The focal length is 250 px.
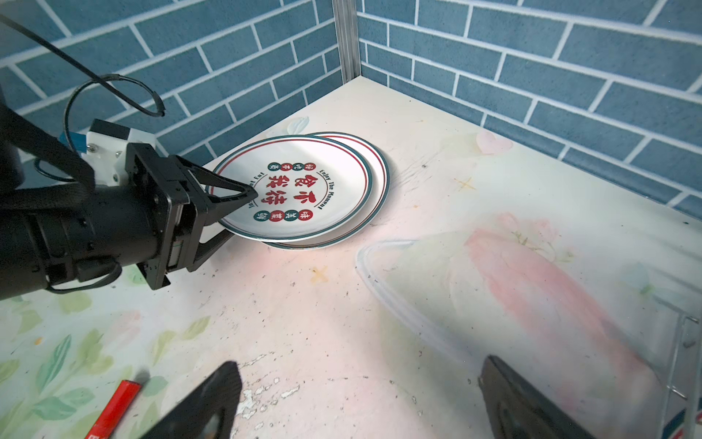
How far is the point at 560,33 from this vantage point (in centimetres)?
28.8

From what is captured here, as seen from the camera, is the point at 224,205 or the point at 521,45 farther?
the point at 521,45

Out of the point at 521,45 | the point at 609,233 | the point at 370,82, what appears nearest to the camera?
the point at 609,233

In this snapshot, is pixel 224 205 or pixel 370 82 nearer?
pixel 224 205

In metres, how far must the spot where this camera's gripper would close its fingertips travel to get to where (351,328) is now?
0.153

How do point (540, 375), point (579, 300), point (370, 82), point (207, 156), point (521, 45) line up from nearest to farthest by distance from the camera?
point (540, 375) → point (579, 300) → point (521, 45) → point (207, 156) → point (370, 82)

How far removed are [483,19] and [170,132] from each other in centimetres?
49.6

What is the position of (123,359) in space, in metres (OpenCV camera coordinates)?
(-0.235, 0.121, 0.247)

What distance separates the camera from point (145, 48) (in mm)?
334

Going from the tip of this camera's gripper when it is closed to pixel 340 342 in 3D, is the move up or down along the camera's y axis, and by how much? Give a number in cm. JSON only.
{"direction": "down", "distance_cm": 5.0}

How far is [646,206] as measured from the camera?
286 mm

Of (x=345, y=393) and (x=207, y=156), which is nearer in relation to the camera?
(x=345, y=393)

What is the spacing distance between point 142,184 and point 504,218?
358 mm

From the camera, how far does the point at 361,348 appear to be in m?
0.231

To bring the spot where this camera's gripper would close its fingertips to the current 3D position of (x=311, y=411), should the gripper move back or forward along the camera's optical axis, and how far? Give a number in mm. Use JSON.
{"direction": "forward", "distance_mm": 113}

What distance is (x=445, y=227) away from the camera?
29.6 centimetres

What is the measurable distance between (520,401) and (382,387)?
16.5 cm

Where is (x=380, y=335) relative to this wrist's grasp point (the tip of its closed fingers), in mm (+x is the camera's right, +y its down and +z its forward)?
(23, 43, 142)

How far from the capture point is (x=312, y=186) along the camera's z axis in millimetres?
335

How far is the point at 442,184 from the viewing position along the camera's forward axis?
1.099 feet

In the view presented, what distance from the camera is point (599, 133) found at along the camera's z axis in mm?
313

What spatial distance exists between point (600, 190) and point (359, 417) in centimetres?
36.8

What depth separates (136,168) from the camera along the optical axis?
191 mm

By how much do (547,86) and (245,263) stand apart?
44.2cm

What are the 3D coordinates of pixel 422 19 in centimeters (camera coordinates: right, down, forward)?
(10.5, -31.8, 39.9)

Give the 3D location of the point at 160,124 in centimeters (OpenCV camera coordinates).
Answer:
(-30.9, -15.5, 38.7)

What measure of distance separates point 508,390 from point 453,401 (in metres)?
0.156
